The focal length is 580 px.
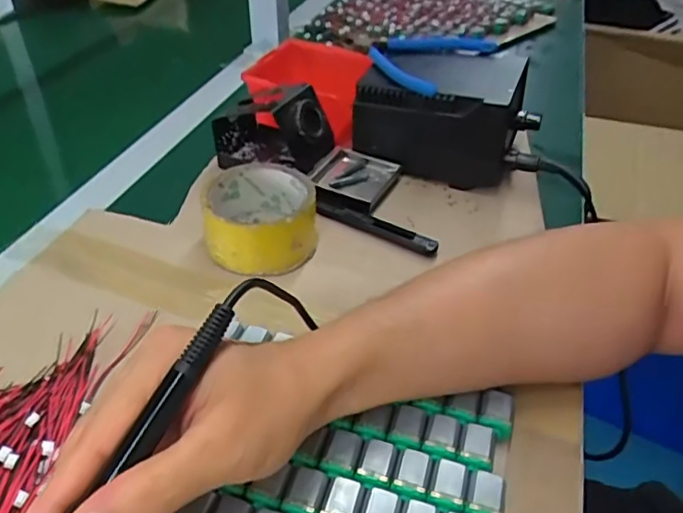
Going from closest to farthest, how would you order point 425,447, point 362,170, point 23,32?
point 425,447 → point 362,170 → point 23,32

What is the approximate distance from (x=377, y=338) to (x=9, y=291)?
0.913 ft

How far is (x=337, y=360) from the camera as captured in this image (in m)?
0.28

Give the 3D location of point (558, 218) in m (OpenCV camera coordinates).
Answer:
(0.214, -0.038, 0.570)

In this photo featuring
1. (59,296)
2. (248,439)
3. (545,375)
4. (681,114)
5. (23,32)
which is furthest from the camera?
(681,114)

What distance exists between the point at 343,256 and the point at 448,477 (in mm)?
188

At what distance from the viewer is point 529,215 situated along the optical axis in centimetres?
52.0

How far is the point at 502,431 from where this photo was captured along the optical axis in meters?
0.33

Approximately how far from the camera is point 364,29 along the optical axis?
761mm

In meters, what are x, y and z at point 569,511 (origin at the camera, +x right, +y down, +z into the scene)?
(0.123, 0.137, 0.311)

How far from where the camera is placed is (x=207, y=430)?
22.9 centimetres

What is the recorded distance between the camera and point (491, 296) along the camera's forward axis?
0.32 metres

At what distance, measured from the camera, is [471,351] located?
1.055ft

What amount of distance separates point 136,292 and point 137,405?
7.59 inches

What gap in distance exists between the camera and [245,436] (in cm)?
23.7

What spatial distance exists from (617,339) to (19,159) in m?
1.06

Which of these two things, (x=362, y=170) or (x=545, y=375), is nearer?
(x=545, y=375)

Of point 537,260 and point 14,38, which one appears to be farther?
point 14,38

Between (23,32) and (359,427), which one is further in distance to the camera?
(23,32)

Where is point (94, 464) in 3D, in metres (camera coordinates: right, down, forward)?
(-0.096, 0.081, 0.224)

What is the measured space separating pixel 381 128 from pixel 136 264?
0.24 meters

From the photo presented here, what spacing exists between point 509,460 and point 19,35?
91.5 cm

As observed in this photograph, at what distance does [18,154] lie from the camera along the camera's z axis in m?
1.05
